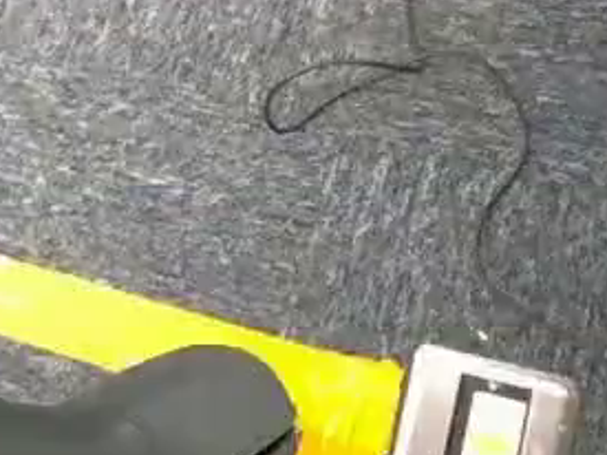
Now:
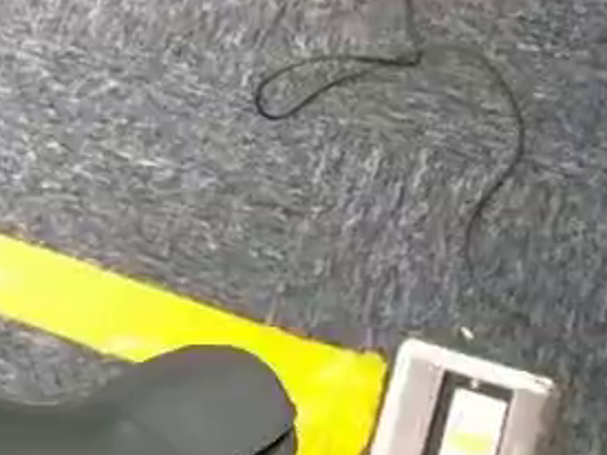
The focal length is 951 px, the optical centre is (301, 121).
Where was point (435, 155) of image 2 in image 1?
[443, 161]
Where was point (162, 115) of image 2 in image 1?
[170, 135]
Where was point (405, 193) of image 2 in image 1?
[414, 199]
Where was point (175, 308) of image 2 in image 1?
[187, 323]
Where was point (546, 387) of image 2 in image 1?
[564, 386]
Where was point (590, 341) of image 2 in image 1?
[606, 337]
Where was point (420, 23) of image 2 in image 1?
[422, 34]
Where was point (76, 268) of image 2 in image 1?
[87, 289]
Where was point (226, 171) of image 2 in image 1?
[235, 186]
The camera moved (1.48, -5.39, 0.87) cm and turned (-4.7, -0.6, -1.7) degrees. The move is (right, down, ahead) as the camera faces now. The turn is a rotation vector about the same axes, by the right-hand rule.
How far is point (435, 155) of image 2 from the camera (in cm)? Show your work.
In image 1: (443, 161)
Lens distortion: small
With the camera's turn undone = (443, 161) rotated by (4.7, 0.6, 1.7) degrees = (453, 87)
Parallax in y = 87 - 155 = -68 px
Pixels from centre = 87 - 121 = -34 px
Depth = (focal length × move down - pixels from centre × move ahead) / parallax = (951 × (-5.39) - (-34) × 0.87) / (-68) = (-5125.89 - (-29.58)) / (-68) = -5096.31 / (-68) = 74.9 cm
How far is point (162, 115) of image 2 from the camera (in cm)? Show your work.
In image 1: (170, 135)
Lens distortion: small
With the camera's turn undone = (170, 135) rotated by (4.7, 0.6, 1.7) degrees = (181, 53)
Parallax in y = 53 - 115 = -62 px
Pixels from centre = 53 - 121 = -68 px
Depth = (focal length × move down - pixels from centre × move ahead) / parallax = (951 × (-5.39) - (-68) × 0.87) / (-62) = (-5125.89 - (-59.16)) / (-62) = -5066.73 / (-62) = 81.7 cm
